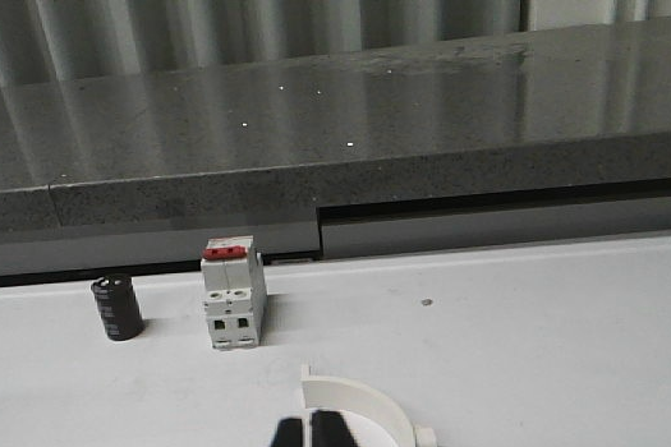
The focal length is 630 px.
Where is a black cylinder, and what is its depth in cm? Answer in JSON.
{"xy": [118, 305], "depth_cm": 48.7}
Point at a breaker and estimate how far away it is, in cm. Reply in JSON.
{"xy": [230, 261], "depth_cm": 45.8}
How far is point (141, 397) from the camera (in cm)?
43.3
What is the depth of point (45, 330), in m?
0.527
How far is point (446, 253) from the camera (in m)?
0.573
